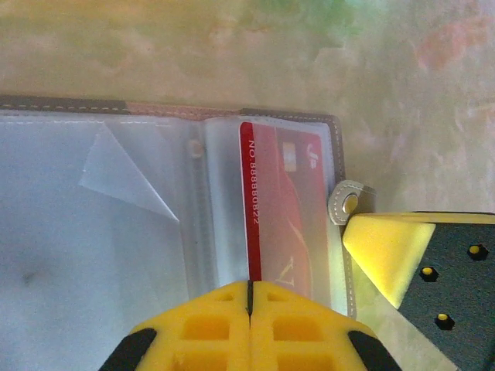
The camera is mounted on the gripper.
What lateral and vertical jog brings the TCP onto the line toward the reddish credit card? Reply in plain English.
Just 1.1 cm to the right and 2.4 cm up.
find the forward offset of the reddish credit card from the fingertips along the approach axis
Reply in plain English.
Still 3.9 cm.
